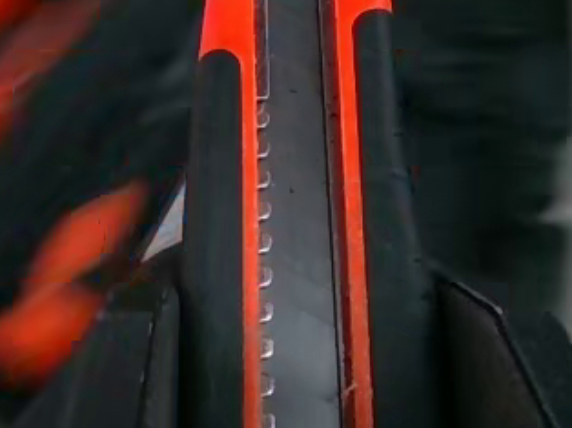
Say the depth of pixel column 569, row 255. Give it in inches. 8.3 inches
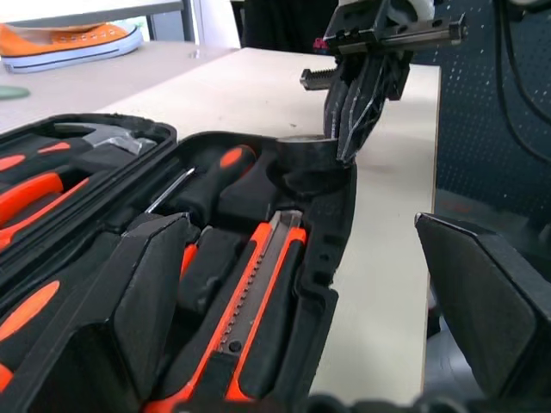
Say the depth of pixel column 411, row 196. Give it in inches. 10.3 inches
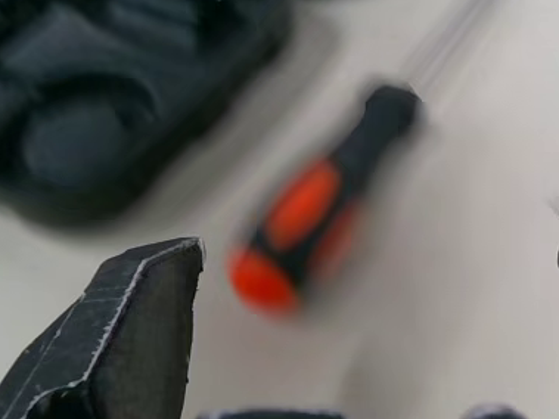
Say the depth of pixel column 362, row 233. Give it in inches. 7.0 inches
